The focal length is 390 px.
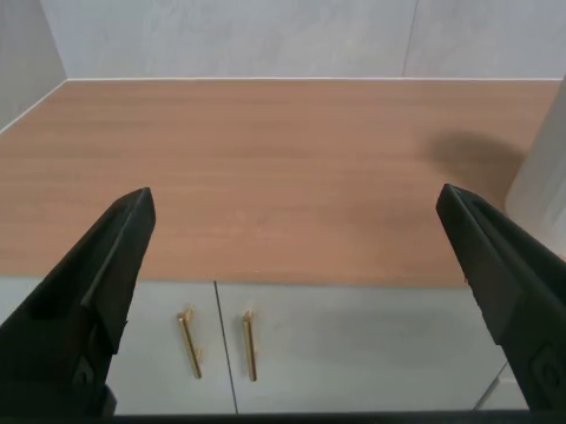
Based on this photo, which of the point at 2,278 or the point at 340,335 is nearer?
the point at 2,278

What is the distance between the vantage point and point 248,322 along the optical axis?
0.452 m

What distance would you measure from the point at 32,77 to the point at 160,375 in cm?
63.7

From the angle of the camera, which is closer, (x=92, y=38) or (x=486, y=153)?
(x=486, y=153)

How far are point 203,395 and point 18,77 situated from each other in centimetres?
68.7

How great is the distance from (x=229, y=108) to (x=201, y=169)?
216 millimetres

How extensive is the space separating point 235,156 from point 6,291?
348 millimetres

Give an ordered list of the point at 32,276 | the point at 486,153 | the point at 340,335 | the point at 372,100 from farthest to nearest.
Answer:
1. the point at 372,100
2. the point at 486,153
3. the point at 340,335
4. the point at 32,276

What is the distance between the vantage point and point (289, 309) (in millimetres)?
445

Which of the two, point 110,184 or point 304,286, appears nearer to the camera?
point 304,286

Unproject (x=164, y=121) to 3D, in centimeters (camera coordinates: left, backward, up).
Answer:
(21.7, -69.0, 16.5)

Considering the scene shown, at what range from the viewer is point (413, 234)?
18.00 inches

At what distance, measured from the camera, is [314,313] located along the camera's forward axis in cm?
45.3

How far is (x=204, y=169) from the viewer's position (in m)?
0.567

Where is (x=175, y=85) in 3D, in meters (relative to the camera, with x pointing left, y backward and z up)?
(0.239, -0.834, 0.280)

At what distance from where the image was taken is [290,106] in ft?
2.453

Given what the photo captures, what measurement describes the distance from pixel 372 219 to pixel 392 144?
20.7 cm

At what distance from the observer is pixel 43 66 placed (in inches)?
30.56

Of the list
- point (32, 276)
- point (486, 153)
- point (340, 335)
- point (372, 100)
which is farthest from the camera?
point (372, 100)

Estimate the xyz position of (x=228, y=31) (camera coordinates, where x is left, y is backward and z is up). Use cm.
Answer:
(11.6, -80.2, 38.3)

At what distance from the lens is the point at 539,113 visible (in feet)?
2.423

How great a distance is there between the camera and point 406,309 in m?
0.452

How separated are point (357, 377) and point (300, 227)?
28.4 centimetres
